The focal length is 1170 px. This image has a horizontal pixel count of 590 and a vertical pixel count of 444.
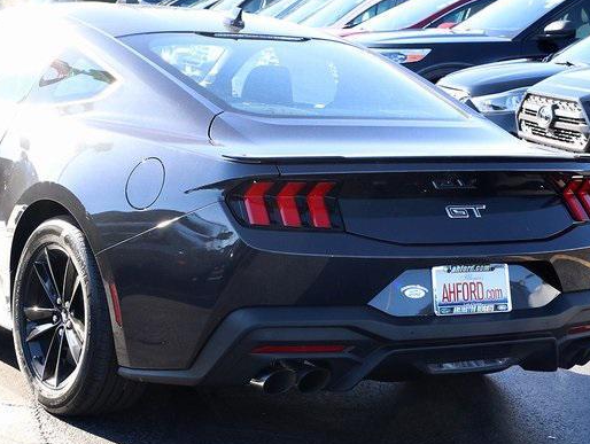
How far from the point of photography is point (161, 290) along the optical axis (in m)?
3.69

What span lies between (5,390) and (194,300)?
1294mm

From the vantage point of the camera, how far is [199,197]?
362 cm

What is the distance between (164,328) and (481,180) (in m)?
1.13

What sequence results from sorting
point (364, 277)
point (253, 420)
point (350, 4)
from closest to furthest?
point (364, 277), point (253, 420), point (350, 4)

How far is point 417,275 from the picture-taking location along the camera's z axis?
366cm

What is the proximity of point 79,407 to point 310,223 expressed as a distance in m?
1.16

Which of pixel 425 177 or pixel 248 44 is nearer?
pixel 425 177

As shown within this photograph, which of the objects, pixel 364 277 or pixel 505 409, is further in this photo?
pixel 505 409

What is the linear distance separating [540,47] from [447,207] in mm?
8220

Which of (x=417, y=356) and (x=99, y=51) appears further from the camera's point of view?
(x=99, y=51)

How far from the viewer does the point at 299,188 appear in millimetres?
3591

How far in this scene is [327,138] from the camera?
3942mm

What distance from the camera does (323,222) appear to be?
11.8 feet

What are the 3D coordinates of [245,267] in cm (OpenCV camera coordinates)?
(-15, 14, 352)

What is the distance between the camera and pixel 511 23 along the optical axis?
12.1 m

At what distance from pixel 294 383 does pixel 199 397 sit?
3.03 ft

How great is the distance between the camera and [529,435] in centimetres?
429

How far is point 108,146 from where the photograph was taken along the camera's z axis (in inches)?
159

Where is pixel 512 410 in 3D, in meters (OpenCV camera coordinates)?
(0.85, 0.74, 4.58)

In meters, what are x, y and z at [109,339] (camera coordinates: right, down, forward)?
(-0.62, 0.39, 3.92)

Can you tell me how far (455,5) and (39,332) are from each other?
34.9 feet

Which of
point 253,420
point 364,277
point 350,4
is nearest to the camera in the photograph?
point 364,277
